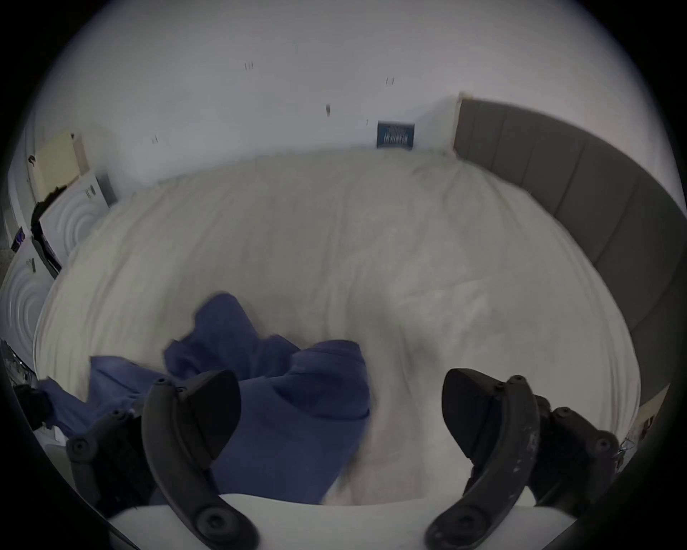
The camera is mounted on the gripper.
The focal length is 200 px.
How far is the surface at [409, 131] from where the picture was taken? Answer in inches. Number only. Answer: 30.3
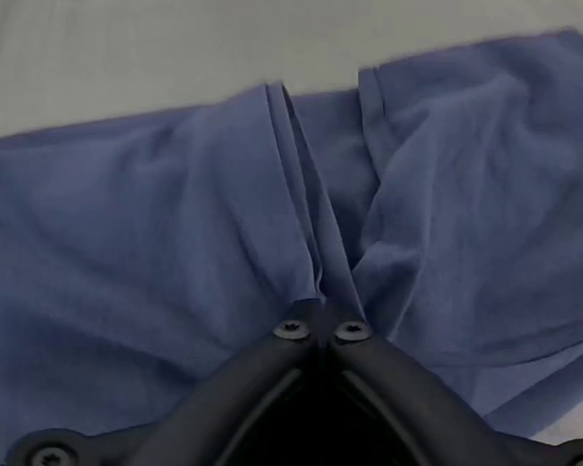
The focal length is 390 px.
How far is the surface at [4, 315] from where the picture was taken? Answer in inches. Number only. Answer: 4.8
